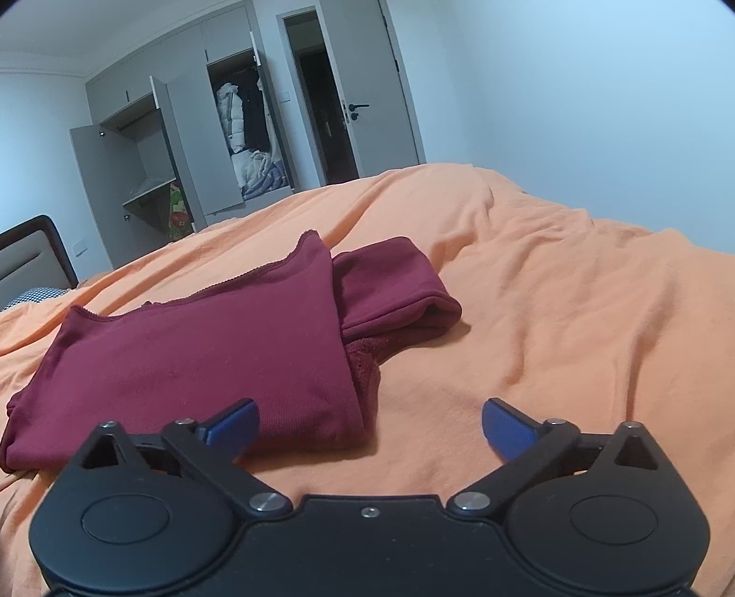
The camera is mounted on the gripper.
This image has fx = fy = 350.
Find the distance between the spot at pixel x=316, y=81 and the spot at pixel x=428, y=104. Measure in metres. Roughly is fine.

It comes to 1.07 m.

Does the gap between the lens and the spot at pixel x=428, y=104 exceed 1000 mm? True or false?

true

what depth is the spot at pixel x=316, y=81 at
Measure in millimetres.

Around 2803 mm.

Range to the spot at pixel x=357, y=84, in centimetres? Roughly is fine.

Its depth is about 212 cm.

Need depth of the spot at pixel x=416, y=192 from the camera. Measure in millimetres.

Depth: 581 mm.

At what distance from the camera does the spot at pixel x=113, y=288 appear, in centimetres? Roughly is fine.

About 62 cm from the camera.

